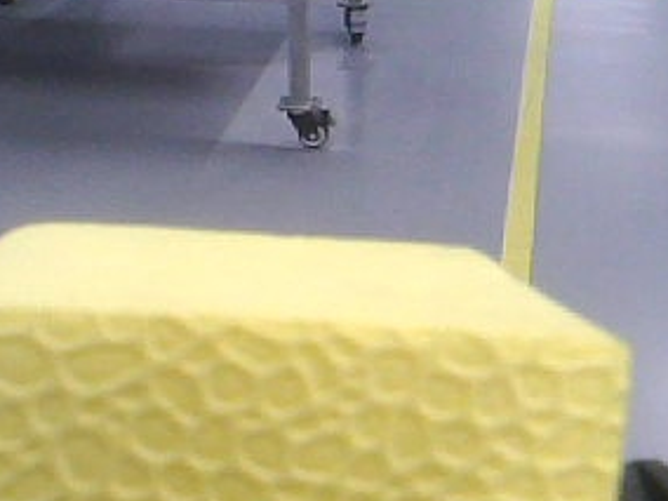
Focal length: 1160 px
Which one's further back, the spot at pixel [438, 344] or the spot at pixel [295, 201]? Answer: the spot at pixel [295, 201]
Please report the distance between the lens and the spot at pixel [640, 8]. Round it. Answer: 3.3 m
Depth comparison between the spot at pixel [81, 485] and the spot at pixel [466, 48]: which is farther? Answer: the spot at pixel [466, 48]
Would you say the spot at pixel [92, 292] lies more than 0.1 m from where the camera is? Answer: no
